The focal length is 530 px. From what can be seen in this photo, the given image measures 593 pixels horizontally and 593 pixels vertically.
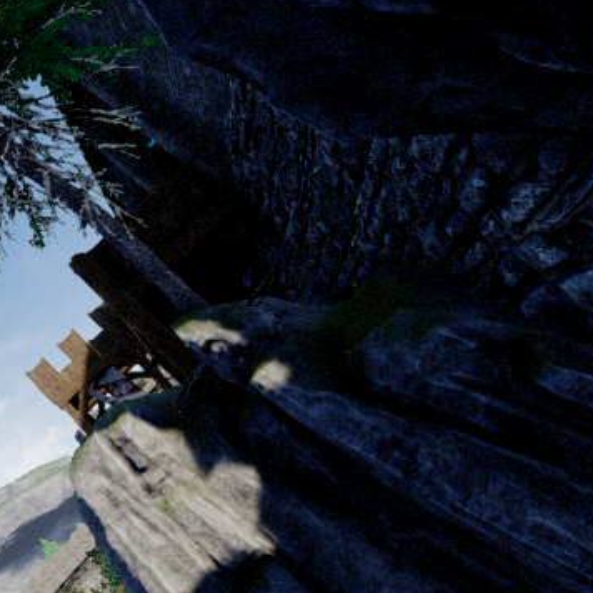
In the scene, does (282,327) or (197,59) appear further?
(282,327)

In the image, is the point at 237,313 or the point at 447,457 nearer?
the point at 447,457

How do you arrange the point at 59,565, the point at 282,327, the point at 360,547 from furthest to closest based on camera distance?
the point at 59,565 > the point at 282,327 > the point at 360,547

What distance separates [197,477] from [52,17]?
19.1 feet

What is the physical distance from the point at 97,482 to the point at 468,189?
425 centimetres

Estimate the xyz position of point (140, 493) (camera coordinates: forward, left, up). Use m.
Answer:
(5.04, 1.48, -1.83)

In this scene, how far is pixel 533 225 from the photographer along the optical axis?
340 centimetres

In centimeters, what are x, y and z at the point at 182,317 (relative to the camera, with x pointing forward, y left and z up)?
(550, 120, -20)

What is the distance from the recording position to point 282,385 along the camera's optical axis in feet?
14.2

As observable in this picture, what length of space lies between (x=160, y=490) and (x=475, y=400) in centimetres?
304

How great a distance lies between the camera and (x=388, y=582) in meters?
4.14

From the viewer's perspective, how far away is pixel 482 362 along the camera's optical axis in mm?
3881

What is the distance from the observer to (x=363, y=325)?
4562mm

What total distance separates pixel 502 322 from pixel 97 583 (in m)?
61.9

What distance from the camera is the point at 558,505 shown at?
132 inches

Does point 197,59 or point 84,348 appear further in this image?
point 84,348

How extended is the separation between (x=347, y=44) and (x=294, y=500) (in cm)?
368

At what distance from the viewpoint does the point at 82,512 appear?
5438 millimetres

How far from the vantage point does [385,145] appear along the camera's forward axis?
479 cm

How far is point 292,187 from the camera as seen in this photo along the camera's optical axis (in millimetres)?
7439

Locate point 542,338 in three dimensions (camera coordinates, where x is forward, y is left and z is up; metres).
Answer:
(3.85, -1.68, -0.28)

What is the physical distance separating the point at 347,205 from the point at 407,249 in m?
1.07

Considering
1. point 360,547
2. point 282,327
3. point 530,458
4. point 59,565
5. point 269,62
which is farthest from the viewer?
point 59,565
